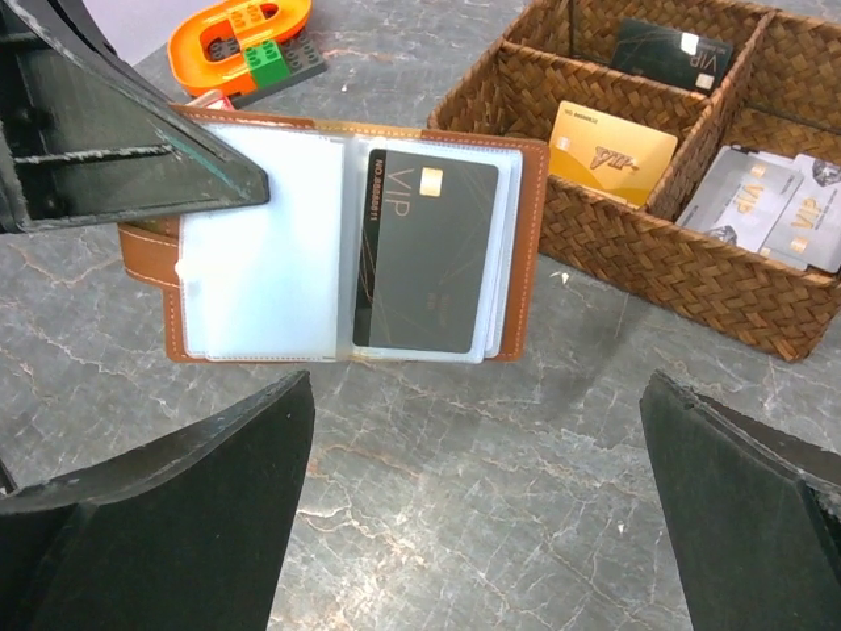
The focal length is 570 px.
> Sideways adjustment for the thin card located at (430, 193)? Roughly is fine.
Left 2 centimeters.
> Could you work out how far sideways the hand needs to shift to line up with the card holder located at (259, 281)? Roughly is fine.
Left 9 centimeters.
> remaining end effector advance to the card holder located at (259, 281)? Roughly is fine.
Roughly 7 centimeters.
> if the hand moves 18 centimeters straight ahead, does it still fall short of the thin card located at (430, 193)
No.
